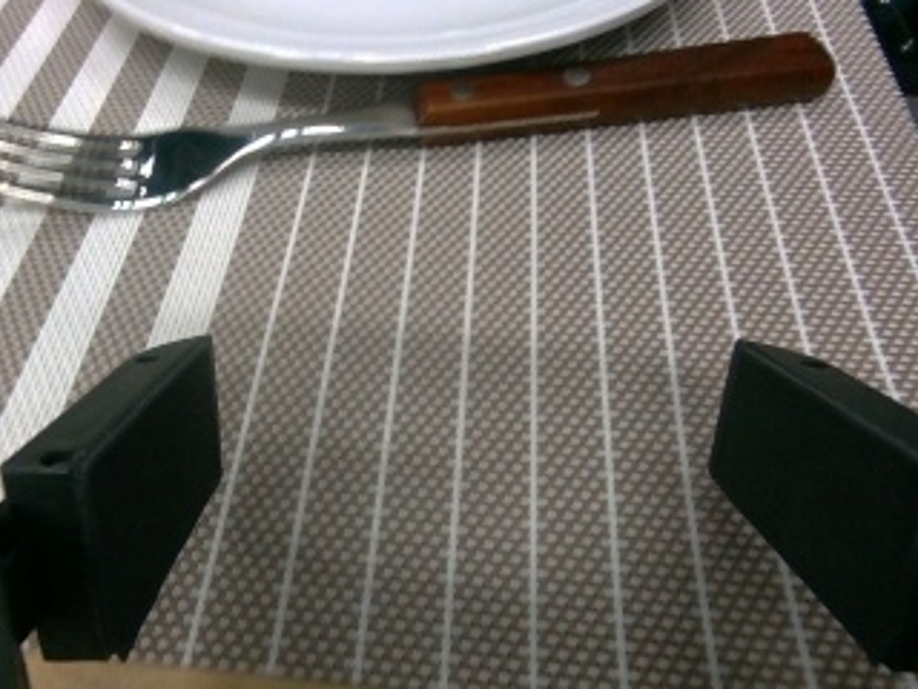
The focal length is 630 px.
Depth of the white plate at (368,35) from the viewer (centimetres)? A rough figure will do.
around 14 centimetres
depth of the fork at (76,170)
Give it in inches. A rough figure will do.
around 6 inches
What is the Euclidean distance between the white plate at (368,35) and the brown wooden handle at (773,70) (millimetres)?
around 93 millimetres
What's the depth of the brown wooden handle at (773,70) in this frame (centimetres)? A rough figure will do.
around 14 centimetres
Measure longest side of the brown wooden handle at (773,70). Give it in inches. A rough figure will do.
around 4 inches
